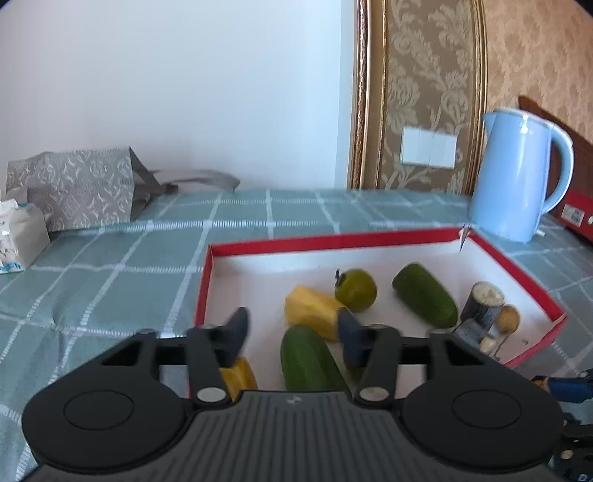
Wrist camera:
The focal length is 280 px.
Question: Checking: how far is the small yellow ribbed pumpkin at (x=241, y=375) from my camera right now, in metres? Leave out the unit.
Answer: 0.130

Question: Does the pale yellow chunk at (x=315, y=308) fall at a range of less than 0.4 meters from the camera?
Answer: yep

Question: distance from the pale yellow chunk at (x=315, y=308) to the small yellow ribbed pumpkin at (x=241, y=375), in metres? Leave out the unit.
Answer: 0.080

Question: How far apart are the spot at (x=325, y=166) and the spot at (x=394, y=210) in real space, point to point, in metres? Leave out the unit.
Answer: 0.288

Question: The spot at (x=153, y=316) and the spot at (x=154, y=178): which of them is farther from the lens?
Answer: spot at (x=154, y=178)

